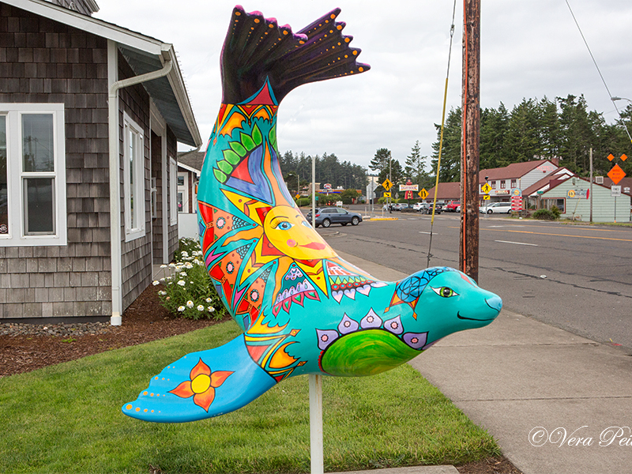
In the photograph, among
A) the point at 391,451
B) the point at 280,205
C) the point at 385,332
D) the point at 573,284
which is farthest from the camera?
the point at 573,284

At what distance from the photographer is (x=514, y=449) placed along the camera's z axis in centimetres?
361

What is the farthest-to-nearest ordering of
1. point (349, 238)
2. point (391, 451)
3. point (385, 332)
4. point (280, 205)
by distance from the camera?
point (349, 238) > point (391, 451) > point (280, 205) > point (385, 332)

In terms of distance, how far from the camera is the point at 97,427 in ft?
12.6

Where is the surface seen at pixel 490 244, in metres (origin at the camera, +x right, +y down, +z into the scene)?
(6.43, 0.28, 19.98)

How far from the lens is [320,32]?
2156 millimetres

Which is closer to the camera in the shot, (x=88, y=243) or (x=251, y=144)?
(x=251, y=144)

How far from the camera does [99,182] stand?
7166mm

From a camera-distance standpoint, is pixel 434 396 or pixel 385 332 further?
pixel 434 396

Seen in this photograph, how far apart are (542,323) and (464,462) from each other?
15.8 feet

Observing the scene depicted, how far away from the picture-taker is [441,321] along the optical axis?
169cm

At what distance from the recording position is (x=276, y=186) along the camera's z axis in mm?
2260

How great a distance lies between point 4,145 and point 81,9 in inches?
268

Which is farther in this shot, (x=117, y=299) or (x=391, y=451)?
(x=117, y=299)

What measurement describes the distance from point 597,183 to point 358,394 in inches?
1856

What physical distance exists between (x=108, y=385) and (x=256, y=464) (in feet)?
6.30

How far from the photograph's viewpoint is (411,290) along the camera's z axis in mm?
1739

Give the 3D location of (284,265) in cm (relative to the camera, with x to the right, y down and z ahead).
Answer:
(-12, 11, 204)

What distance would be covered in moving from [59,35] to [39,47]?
296mm

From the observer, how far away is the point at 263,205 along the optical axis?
7.14 ft

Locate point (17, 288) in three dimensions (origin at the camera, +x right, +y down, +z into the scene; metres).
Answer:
(-3.89, 0.68, 7.18)

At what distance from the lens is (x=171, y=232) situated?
1468 centimetres

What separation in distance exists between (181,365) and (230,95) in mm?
1070
